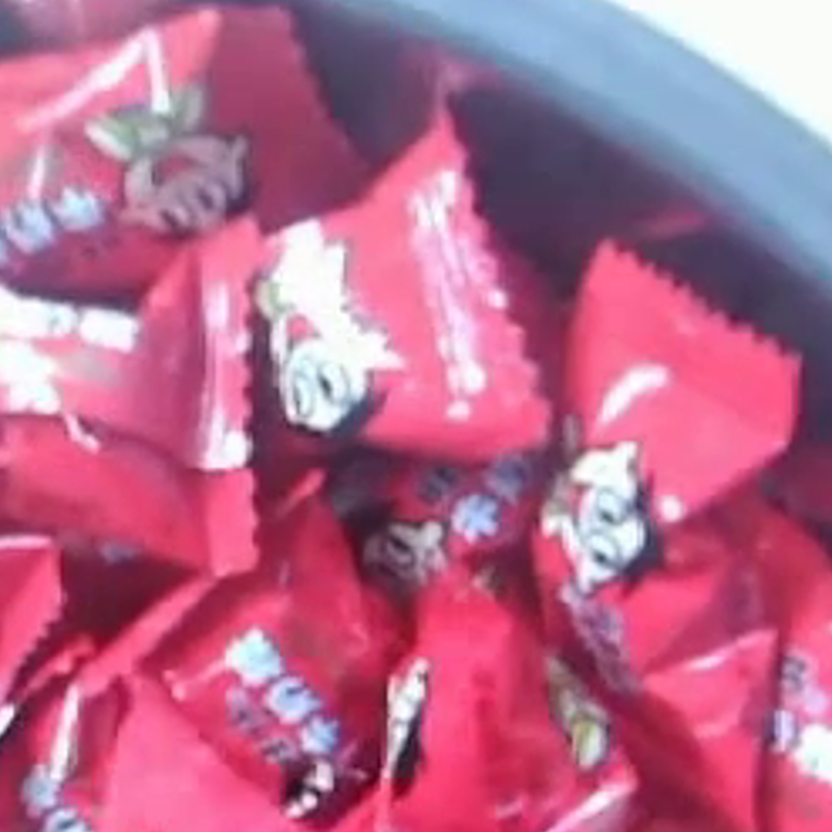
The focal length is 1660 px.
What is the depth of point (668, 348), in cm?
12.9
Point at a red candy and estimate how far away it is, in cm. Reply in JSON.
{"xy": [395, 341], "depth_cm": 13.4}
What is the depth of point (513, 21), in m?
0.126
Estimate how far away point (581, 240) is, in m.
0.137
